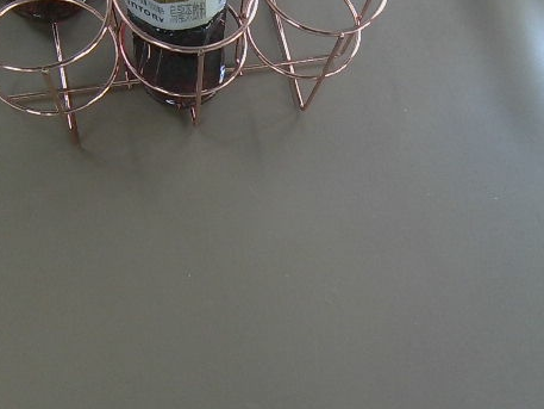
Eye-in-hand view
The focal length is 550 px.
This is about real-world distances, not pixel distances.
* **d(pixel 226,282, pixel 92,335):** 0.098 metres.
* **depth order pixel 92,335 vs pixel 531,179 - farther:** Pixel 531,179.
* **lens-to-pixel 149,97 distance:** 0.432 metres.
